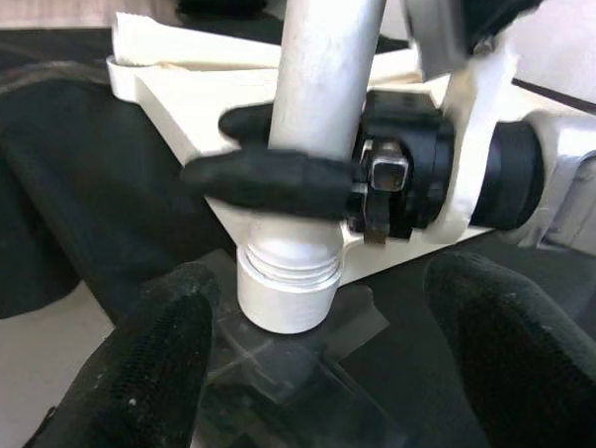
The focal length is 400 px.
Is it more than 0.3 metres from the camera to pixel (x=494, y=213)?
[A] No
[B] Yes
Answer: A
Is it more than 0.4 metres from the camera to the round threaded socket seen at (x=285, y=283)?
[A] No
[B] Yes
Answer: A
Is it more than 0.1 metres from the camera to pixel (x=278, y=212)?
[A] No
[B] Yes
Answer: B
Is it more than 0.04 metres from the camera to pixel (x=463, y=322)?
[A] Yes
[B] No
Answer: A
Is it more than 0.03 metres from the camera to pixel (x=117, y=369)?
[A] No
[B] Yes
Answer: B
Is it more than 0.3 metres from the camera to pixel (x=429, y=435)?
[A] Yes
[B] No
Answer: B
